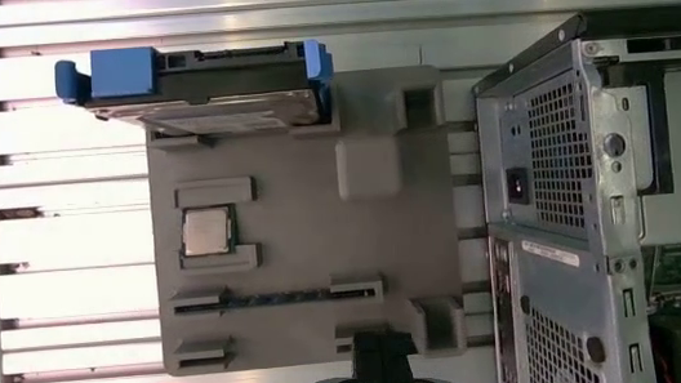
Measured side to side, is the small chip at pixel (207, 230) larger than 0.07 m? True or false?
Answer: false
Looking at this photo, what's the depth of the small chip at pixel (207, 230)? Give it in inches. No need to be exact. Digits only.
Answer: 14
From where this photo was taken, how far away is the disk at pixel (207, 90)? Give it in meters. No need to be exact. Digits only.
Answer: 0.22
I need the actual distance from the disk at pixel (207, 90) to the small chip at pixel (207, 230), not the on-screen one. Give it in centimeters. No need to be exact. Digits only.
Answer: 16
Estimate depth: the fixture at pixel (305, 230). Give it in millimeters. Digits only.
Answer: 367
